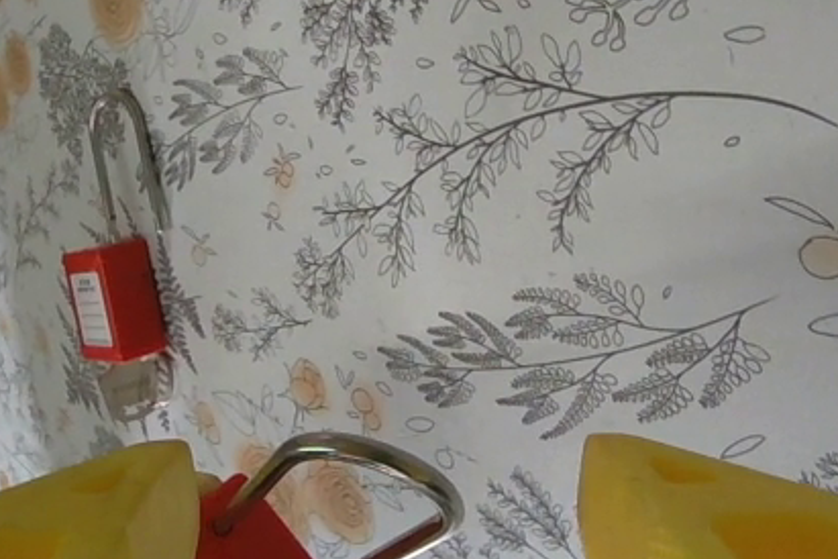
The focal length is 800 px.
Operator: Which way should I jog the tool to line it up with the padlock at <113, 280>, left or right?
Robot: Left.
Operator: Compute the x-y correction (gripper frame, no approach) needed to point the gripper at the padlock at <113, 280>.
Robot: Left: 4 inches / down: 4 inches.
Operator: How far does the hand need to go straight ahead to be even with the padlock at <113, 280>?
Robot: 7 inches.
